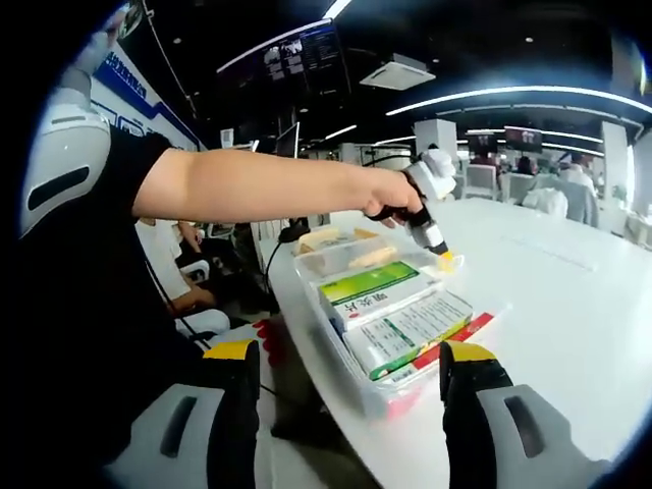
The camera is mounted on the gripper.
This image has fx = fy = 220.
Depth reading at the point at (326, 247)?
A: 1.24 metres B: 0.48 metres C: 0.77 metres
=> B: 0.48 metres
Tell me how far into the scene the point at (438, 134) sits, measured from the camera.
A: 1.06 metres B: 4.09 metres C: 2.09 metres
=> B: 4.09 metres
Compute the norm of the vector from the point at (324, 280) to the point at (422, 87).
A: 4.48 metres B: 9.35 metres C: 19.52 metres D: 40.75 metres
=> A: 4.48 metres
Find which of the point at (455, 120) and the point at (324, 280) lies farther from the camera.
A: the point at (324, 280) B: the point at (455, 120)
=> B: the point at (455, 120)
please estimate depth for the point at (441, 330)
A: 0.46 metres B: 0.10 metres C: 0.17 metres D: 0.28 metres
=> C: 0.17 metres
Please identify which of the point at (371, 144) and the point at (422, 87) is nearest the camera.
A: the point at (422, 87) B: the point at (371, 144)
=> A: the point at (422, 87)
